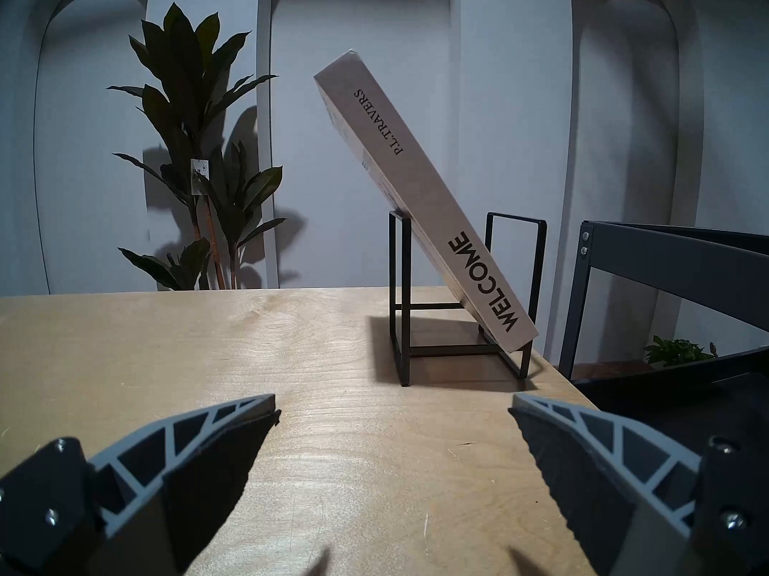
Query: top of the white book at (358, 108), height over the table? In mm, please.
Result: 233 millimetres
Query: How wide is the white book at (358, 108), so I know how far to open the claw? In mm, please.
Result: 32 millimetres
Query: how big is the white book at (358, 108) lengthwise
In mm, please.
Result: 240 millimetres
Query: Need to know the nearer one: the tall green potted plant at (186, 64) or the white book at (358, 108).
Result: The white book
